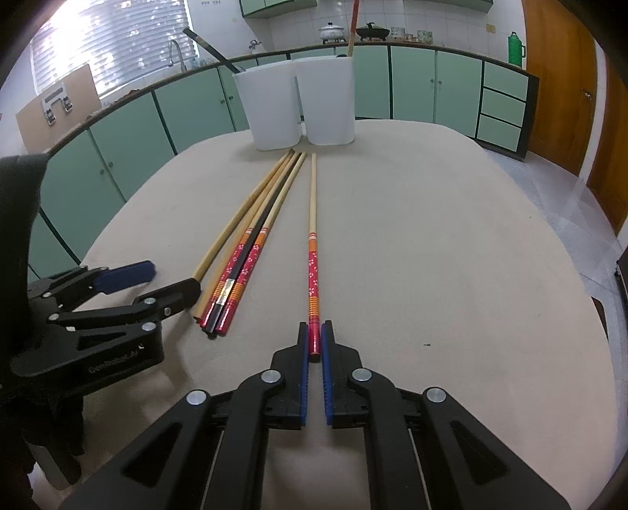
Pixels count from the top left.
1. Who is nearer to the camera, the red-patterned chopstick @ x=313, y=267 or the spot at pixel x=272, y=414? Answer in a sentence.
The nearer one is the spot at pixel x=272, y=414.
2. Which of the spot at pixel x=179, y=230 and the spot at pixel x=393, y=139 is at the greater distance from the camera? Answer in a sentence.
The spot at pixel x=393, y=139 is deeper.
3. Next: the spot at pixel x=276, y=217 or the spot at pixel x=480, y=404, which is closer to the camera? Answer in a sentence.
Pretty sure it's the spot at pixel x=480, y=404.
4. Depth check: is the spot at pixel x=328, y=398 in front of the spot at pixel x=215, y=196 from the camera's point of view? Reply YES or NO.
YES
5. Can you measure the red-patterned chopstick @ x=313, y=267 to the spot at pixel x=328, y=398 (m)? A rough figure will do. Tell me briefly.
Straight line: 0.09 meters.
